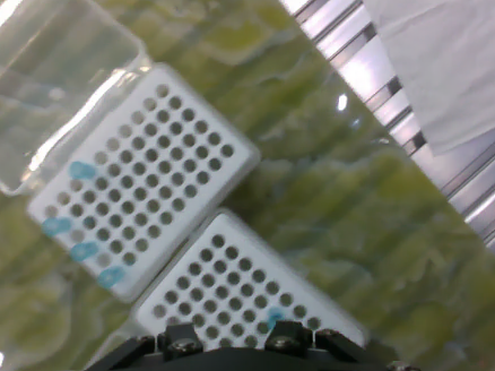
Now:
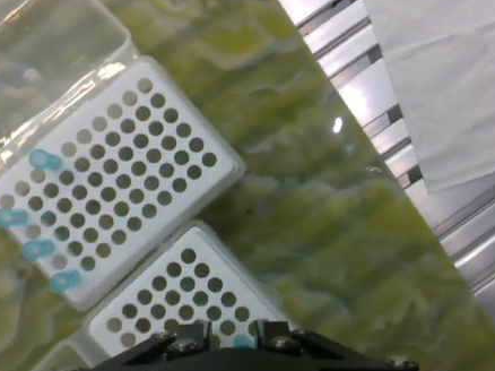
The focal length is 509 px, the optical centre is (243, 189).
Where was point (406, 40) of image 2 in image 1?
[396, 15]
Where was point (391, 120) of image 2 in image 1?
[391, 92]
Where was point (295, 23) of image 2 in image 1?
[292, 12]
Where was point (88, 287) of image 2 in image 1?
[132, 280]
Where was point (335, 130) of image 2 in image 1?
[339, 108]
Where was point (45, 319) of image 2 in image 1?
[96, 314]
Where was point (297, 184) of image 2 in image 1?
[310, 164]
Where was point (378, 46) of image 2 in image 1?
[371, 25]
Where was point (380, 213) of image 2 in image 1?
[390, 180]
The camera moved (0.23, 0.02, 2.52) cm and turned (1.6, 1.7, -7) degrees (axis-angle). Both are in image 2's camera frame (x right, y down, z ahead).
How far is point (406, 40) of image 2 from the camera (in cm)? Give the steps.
In image 1: (396, 15)
Lens distortion: small
Without the rotation = (396, 15) rotated by (-1.6, -1.7, 7) degrees = (397, 51)
Shift in y = 51 - 40 = 11 px
Pixels from centre = 51 - 189 = -138 px
Depth = (focal length · move down - pixels from centre · move ahead) / shift = (509 · 0.02 - (-138) · 2.52) / 11 = (10.18 - (-347.76)) / 11 = 357.94 / 11 = 32.5 cm
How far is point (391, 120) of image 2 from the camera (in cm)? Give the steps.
In image 1: (391, 92)
Lens distortion: small
Without the rotation = (391, 92) rotated by (-1.6, -1.7, 7) degrees = (384, 125)
Shift in x = 384 - 391 = -7 px, too small to triangulate
Depth by eye ≈ 33.1 cm
